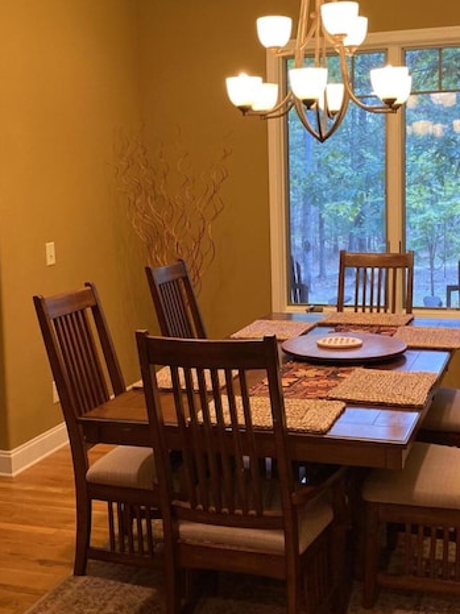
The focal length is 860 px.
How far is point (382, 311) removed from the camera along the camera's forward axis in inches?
173

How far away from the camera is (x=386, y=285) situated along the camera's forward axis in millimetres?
4350

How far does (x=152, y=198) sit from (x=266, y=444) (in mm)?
3140

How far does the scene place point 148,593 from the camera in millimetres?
3051

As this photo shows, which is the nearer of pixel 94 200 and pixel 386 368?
pixel 386 368

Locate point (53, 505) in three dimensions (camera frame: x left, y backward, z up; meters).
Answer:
(0.78, -3.86, -0.87)

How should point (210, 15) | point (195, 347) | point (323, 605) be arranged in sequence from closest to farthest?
point (195, 347) < point (323, 605) < point (210, 15)

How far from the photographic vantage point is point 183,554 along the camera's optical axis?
2.56 m

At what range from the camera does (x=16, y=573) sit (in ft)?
10.6

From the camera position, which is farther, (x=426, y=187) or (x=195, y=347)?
(x=426, y=187)

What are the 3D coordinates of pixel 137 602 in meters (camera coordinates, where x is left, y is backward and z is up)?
(0.31, -2.99, -1.00)

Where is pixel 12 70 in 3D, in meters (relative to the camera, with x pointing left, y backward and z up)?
(1.04, -4.09, 1.13)

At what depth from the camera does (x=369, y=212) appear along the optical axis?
5061mm

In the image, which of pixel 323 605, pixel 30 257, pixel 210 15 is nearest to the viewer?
pixel 323 605

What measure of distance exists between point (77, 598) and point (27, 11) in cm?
276

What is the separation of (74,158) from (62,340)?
1.90 meters

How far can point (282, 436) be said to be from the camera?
2.32 m

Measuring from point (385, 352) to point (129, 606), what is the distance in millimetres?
1254

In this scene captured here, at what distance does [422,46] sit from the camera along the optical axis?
188 inches

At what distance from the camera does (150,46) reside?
5300mm

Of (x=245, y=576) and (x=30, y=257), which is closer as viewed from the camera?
(x=245, y=576)

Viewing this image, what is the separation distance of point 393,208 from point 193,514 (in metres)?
2.93

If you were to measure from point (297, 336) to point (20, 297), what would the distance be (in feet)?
4.78
